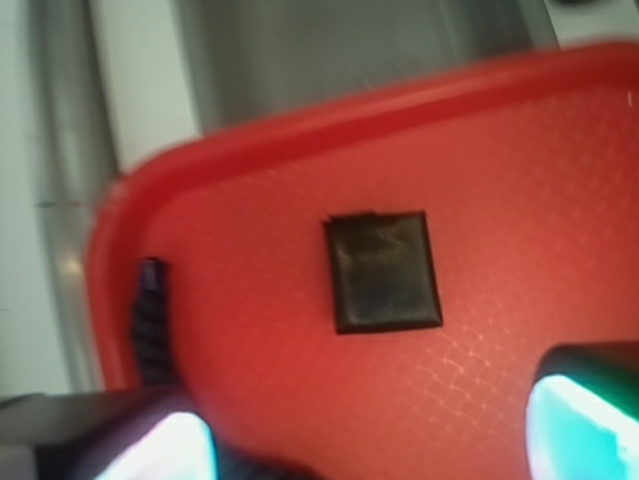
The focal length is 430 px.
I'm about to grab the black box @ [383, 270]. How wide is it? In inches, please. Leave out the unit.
1.7
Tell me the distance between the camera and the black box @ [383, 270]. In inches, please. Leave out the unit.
6.9
